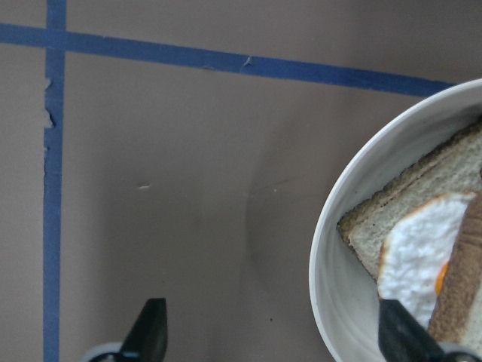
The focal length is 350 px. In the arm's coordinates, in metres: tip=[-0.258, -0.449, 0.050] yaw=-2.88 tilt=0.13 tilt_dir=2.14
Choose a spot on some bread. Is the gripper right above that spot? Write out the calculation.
Bread: at (449, 169)
Going straight down, the gripper lands at: (260, 258)
Gap right in the picture ~ 0.098 m
Gap up in the picture ~ 0.057 m
Picture right, in the arm's axes = (cos(yaw), sin(yaw)) = (cos(-2.88), sin(-2.88)) = (-0.966, -0.259)
Picture up, in the arm's axes = (-sin(yaw), cos(yaw)) = (0.259, -0.966)
Move = gap right * picture right + gap up * picture up = 0.098 * (-0.966, -0.259) + 0.057 * (0.259, -0.966) = (-0.080, -0.080) m
New position = tip + move = (-0.258, -0.449) + (-0.080, -0.080) = (-0.338, -0.529) m
Length of the move = sqrt((-0.080)**2 + (-0.080)**2) = 0.113 m
Lined up (within 0.02 m)? 0.113 >= 0.02, so no
